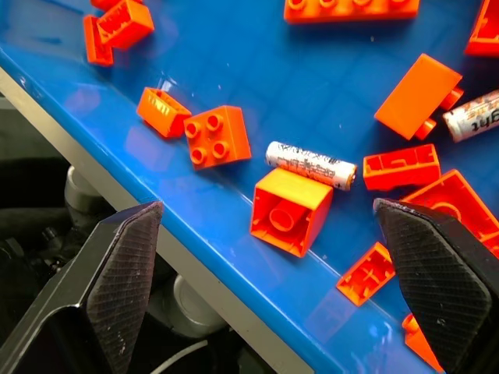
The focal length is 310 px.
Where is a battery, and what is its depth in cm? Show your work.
Position in the image: (328, 171)
Opposite edges: (267, 150), (354, 179)
Size in the image = sqrt((354 - 267)^2 + (179 - 150)^2) = 92 px
Real size: about 4.9 cm
Distance from the camera = focal length * real size / size in the image = 310 * 4.9 / 92 = 16.5 cm
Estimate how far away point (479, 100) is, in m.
0.125
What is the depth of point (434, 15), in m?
0.135
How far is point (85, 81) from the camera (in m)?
0.223
